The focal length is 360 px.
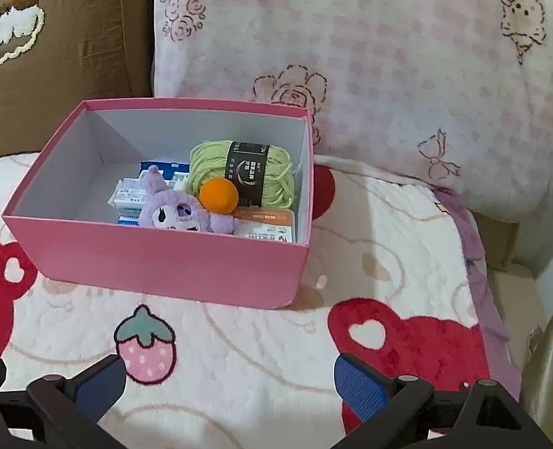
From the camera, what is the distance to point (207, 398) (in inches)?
10.89

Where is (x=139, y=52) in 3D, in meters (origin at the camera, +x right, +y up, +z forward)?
(-0.177, 0.244, 0.436)

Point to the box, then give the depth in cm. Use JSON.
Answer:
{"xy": [160, 259], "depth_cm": 29.5}

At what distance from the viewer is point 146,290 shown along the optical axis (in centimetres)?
33.7

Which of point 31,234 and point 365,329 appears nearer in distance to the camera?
point 31,234

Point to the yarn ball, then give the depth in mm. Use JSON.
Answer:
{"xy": [206, 164], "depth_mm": 385}

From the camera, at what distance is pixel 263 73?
0.425 metres

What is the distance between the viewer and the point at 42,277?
0.342m

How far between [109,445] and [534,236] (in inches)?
34.97

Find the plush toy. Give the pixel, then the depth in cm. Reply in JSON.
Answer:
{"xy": [179, 215], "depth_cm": 33.9}

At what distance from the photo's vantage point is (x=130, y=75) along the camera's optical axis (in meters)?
0.444

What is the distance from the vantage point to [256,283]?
0.313m

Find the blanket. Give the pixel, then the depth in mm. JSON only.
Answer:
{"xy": [257, 378], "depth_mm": 296}

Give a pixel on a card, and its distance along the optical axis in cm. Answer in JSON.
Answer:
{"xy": [267, 227], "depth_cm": 37.8}

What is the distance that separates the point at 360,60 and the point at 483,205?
0.956 ft

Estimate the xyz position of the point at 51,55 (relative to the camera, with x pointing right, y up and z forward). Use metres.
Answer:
(-0.290, 0.244, 0.385)

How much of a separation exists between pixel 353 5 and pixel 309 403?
0.420 m

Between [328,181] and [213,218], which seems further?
[328,181]

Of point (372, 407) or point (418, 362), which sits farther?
point (418, 362)

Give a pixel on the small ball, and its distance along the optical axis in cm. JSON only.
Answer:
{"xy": [218, 197], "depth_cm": 35.4}

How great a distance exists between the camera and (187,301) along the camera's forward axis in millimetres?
343

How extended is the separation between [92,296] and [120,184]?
0.132 m

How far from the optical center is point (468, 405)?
0.238 feet
